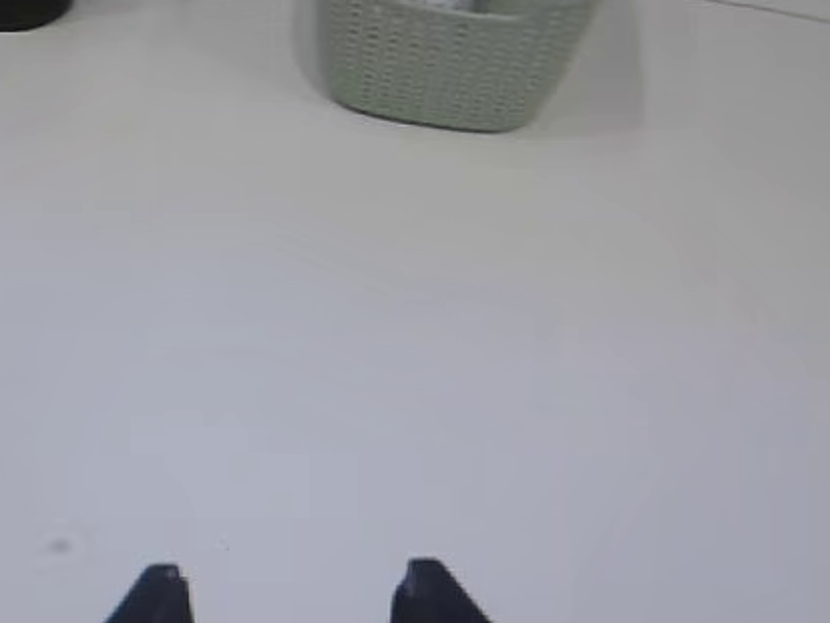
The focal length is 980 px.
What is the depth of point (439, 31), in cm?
49.0
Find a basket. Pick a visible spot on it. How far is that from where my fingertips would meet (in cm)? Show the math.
Where the fingertips would meet: at (286, 590), depth ≈ 12.1 cm
Basket: at (483, 69), depth ≈ 50.8 cm
Ahead = object depth - fingertip depth = 50.8 - 12.1 = 38.7 cm
Right of the fingertips ≈ 9.7 cm
Down from the fingertips ≈ -18.7 cm
Distance = √(ahead² + right² + down²) = √(38.7² + 9.7² + (-18.7)²) = 44.1 cm
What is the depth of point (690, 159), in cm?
55.1
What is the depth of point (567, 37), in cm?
49.8
